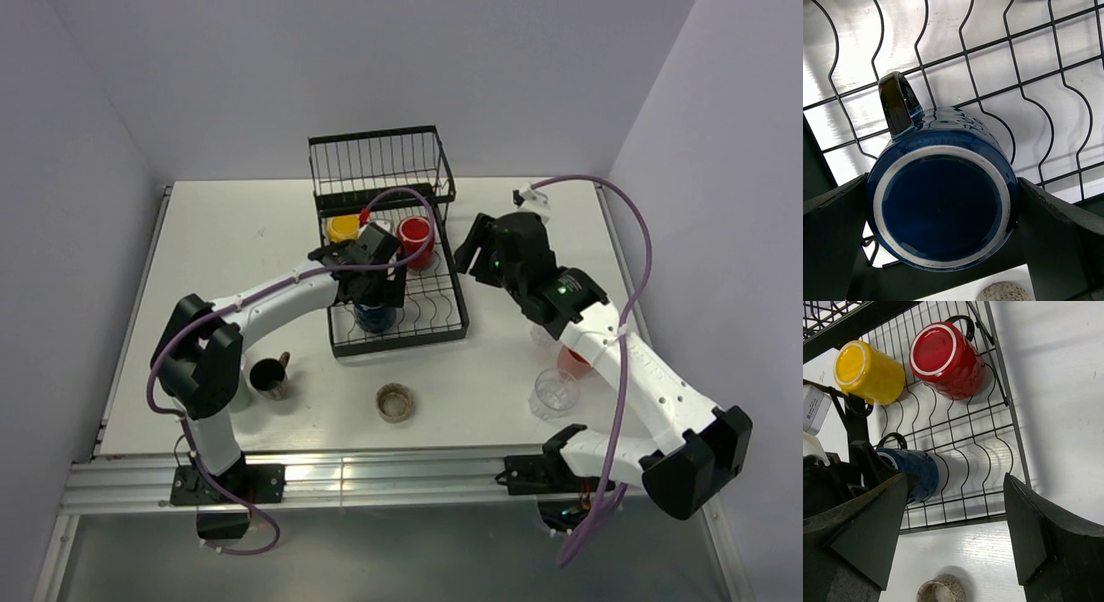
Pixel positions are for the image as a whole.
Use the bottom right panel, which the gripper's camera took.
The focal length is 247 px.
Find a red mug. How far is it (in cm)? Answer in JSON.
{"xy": [945, 358], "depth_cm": 31.4}
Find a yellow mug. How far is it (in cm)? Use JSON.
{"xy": [870, 370], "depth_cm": 37.7}
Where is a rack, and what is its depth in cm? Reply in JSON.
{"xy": [1008, 432], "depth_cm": 37.8}
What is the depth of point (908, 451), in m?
0.367
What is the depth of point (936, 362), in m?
0.320
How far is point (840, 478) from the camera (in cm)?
24.6
